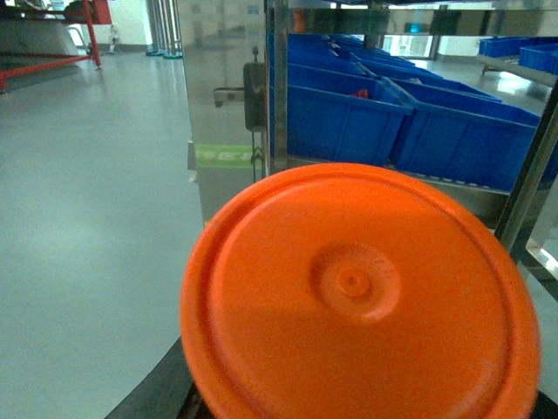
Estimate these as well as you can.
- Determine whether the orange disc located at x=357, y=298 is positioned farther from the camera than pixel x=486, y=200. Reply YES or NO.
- NO
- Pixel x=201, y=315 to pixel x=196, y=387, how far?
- about 15 mm
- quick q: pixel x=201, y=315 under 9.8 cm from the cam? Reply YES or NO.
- YES
